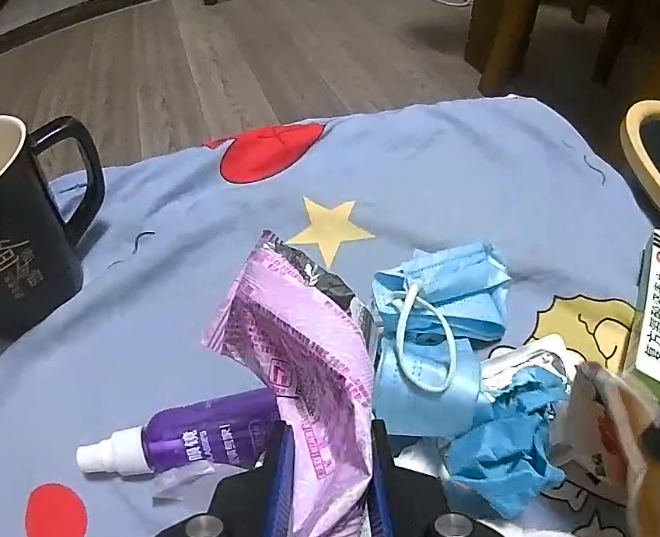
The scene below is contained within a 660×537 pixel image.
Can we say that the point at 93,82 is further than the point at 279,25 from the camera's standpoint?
No

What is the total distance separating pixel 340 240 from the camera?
299 millimetres

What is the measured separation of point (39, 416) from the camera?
217 millimetres

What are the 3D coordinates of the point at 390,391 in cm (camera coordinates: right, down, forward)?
(2.5, 4.9, 18.8)

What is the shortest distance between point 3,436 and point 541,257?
34.3 centimetres

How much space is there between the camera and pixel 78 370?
237 mm

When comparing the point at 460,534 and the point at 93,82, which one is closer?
the point at 460,534

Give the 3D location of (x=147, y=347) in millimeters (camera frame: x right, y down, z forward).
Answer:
(-101, 42, 249)

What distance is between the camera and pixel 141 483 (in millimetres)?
200

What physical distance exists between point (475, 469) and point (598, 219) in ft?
0.764

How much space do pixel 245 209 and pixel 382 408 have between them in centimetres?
17.0

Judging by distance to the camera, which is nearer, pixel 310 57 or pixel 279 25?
pixel 310 57

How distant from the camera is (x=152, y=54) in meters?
0.997

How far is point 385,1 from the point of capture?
1.190 m

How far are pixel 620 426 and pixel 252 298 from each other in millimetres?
141

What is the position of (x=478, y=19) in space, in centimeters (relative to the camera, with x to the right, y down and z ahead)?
(30.3, -52.6, 86.7)

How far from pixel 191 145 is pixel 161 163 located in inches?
18.11

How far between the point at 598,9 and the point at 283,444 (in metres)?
1.893

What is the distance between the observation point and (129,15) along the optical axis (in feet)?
3.913

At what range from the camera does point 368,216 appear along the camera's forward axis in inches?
12.11

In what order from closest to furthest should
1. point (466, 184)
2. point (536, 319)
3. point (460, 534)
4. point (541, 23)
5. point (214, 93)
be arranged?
point (460, 534), point (536, 319), point (466, 184), point (214, 93), point (541, 23)

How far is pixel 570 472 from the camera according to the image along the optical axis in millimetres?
208

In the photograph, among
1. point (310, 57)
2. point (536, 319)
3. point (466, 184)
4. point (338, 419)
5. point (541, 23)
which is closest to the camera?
point (338, 419)
